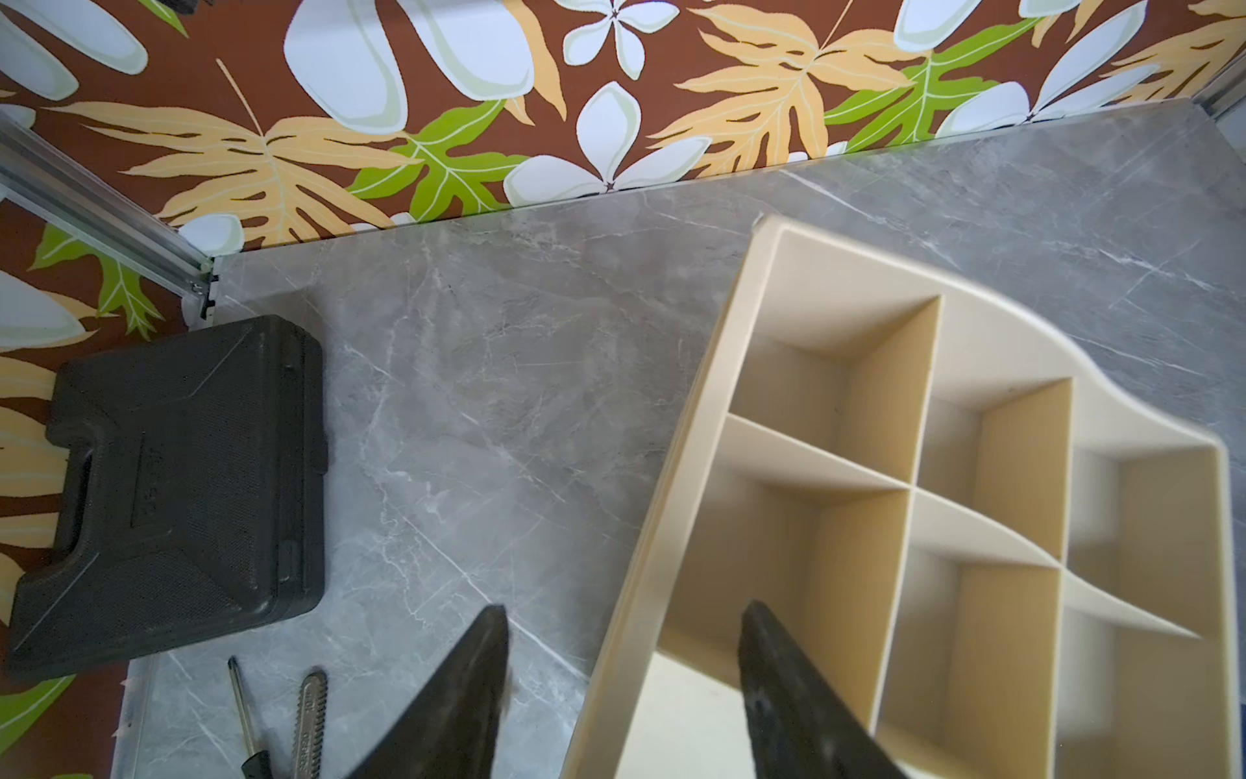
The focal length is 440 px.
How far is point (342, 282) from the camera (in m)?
0.454
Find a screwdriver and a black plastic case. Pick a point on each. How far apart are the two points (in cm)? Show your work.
Screwdriver: pixel (242, 715), depth ~ 33.1 cm
Black plastic case: pixel (176, 485), depth ~ 32.9 cm
Difference across the image ~ 17.0 cm
Depth difference = 33.1 - 32.9 = 0.2 cm
Straight-line distance = sqrt(difference across the image**2 + depth difference**2) = sqrt(17.0**2 + 0.2**2) = 17.0 cm
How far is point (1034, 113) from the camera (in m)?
0.509
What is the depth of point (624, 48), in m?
0.368
